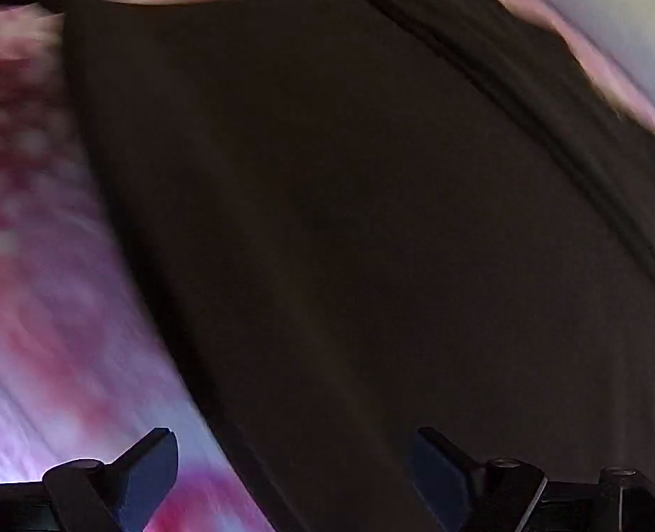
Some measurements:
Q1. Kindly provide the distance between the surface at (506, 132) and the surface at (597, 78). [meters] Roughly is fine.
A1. It's about 0.37 m.

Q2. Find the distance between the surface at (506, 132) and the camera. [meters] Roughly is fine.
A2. That's 0.43 m.

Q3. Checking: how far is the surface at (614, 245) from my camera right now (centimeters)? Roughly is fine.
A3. The depth is 42 cm.

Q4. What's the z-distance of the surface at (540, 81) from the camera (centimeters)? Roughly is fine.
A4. The camera is 53 cm from the surface at (540, 81).

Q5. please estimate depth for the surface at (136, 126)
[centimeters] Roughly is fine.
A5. Roughly 27 cm from the viewpoint.

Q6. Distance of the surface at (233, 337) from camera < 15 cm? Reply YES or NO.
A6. NO

